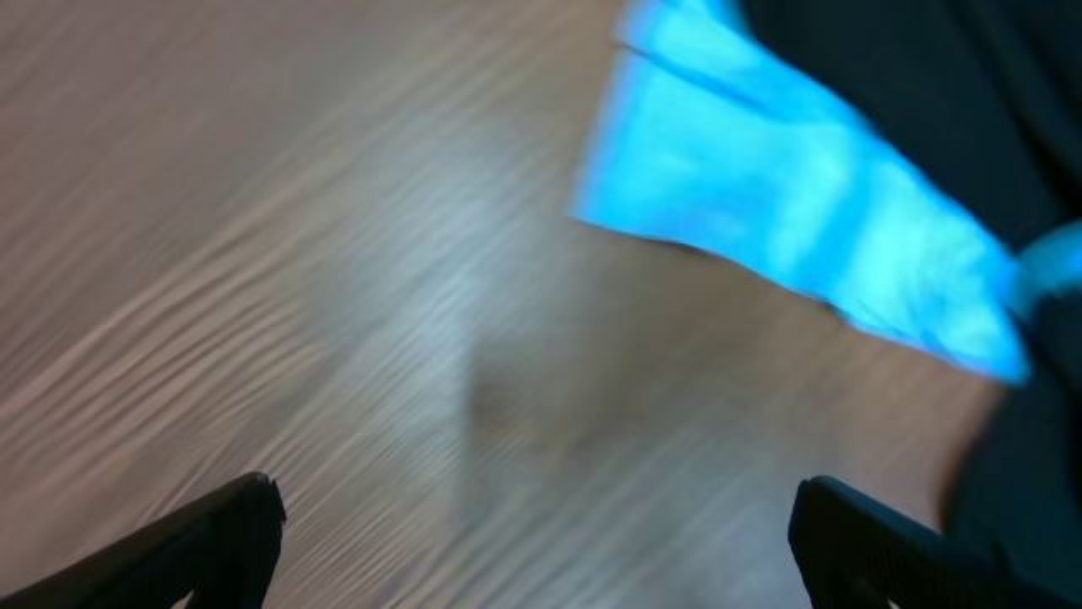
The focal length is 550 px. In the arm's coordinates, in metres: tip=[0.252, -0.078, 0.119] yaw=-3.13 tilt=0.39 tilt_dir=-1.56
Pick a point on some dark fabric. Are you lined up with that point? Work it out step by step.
Dark fabric: at (956, 70)
Spot straight below the gripper: (537, 374)
Offset right in the picture: about 0.167 m
Offset up in the picture: about 0.124 m
Picture right, in the arm's axes = (cos(yaw), sin(yaw)) = (cos(-3.13), sin(-3.13)) = (-1.000, -0.012)
Picture up, in the arm's axes = (-sin(yaw), cos(yaw)) = (0.012, -1.000)
Move = offset right * picture right + offset up * picture up = 0.167 * (-1.000, -0.012) + 0.124 * (0.012, -1.000) = (-0.166, -0.126) m
Goal = tip + move = (0.252, -0.078) + (-0.166, -0.126) = (0.086, -0.204) m
Distance to move = sqrt((-0.166)^2 + (-0.126)^2) = 0.208 m
Lined up (within 0.02 m)? 0.208 >= 0.02, so no
